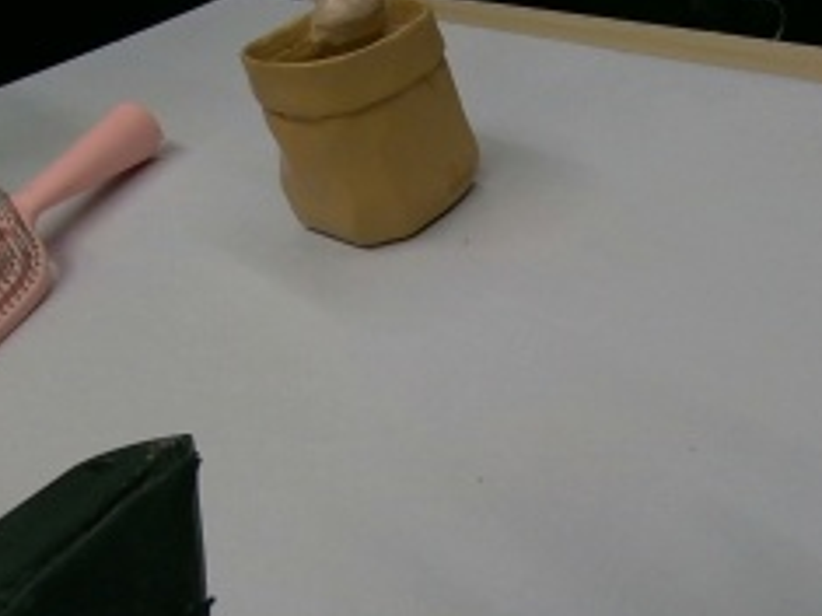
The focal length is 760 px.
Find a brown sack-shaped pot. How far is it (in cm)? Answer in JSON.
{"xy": [365, 117], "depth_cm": 28.1}
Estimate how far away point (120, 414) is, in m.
0.26
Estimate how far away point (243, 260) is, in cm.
32.7
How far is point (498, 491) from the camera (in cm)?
21.4
